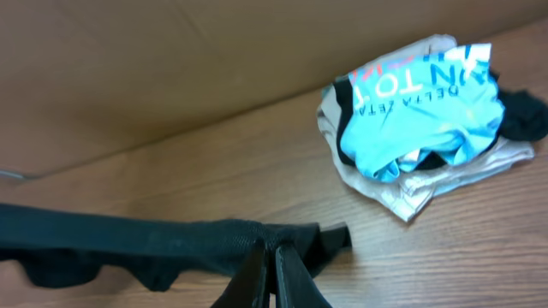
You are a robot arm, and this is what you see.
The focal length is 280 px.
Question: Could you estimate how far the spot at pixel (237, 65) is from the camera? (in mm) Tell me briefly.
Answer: The camera is separated from the spot at pixel (237, 65) by 541mm.

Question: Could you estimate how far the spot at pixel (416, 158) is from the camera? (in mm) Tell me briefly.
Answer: The camera is separated from the spot at pixel (416, 158) by 379mm.

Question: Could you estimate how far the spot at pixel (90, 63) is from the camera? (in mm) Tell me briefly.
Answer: The camera is separated from the spot at pixel (90, 63) by 487mm.

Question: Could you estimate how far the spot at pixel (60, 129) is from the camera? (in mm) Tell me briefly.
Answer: The camera is separated from the spot at pixel (60, 129) by 668mm.

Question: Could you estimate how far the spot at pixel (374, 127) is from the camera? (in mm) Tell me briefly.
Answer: The camera is separated from the spot at pixel (374, 127) by 411mm.

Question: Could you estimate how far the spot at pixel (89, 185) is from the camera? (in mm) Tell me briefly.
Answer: The camera is separated from the spot at pixel (89, 185) by 804mm.

